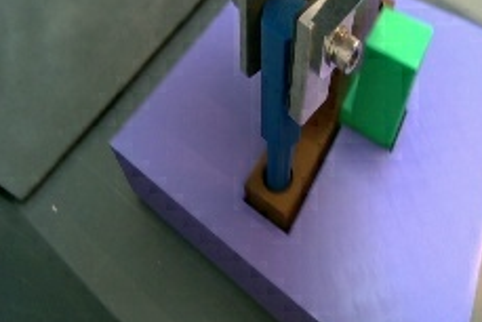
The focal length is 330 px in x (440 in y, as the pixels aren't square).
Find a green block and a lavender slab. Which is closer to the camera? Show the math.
Green block: at (375, 102), depth: about 20.3 cm
Lavender slab: at (377, 272), depth: about 18.2 cm
Depths: 18.2 < 20.3
Closer: lavender slab
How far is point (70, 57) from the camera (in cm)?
29.4
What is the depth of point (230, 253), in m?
0.20
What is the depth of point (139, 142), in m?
0.23
